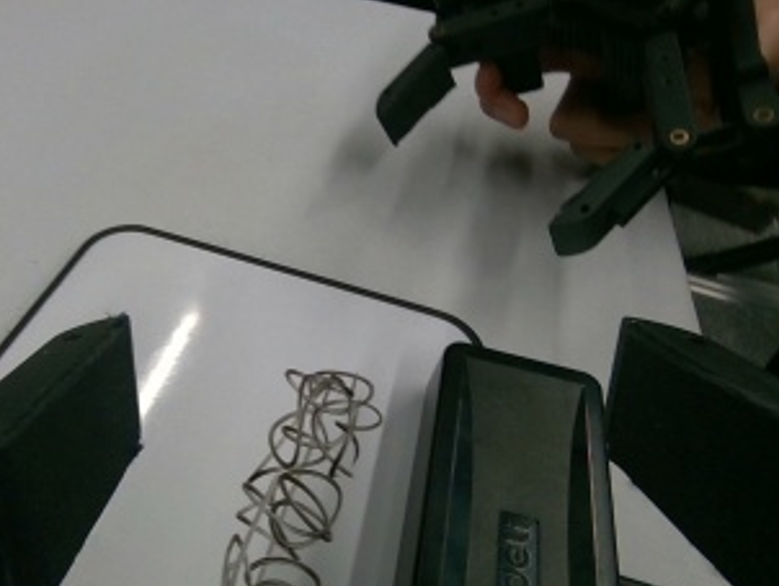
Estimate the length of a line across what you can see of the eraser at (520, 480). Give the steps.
Real span ≈ 5.1 cm
Opposite edges: (416, 480), (607, 480)
Apparent span = 607 − 416 = 191 px
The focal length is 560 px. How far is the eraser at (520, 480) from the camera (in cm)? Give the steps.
Depth = focal length × real span / apparent span = 560 × 5.1 / 191 = 15.0 cm
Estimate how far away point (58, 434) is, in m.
0.073
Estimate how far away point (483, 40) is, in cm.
22.9
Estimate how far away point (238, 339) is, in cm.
20.1
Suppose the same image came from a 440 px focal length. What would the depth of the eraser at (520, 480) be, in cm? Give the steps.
Depth = focal length × real span / apparent span = 440 × 5.1 / 191 = 11.7 cm
